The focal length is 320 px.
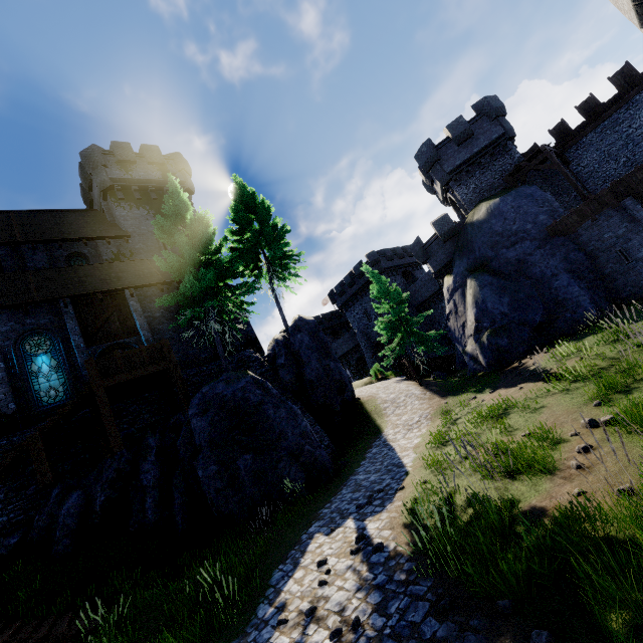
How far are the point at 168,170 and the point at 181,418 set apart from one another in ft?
72.1

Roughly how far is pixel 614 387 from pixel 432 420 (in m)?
7.59

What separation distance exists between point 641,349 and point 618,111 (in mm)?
20647

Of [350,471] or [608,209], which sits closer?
[350,471]

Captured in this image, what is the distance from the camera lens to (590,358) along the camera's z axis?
1092cm

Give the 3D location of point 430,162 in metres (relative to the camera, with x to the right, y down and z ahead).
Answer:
(8.80, -12.85, 25.95)

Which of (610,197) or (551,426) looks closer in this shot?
(551,426)

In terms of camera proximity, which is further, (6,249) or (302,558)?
(6,249)

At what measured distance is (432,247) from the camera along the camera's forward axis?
2741 cm

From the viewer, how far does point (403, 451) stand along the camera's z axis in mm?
12633

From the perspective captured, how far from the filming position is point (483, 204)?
23.2 meters

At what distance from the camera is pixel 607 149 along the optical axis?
70.6ft

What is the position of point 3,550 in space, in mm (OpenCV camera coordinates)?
(-11119, 7992, 11242)

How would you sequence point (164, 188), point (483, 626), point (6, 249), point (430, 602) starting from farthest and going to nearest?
1. point (164, 188)
2. point (6, 249)
3. point (430, 602)
4. point (483, 626)

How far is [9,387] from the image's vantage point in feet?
45.9

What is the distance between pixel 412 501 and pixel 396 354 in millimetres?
18830

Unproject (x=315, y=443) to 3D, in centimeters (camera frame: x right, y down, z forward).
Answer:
(-26, 573, 1509)

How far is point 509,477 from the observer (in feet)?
21.7

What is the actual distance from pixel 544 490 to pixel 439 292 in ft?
114

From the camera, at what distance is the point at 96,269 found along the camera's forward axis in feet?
64.2

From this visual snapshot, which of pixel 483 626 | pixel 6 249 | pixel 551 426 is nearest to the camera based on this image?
pixel 483 626

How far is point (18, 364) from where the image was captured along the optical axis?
1473cm

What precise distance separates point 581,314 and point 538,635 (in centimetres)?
1855
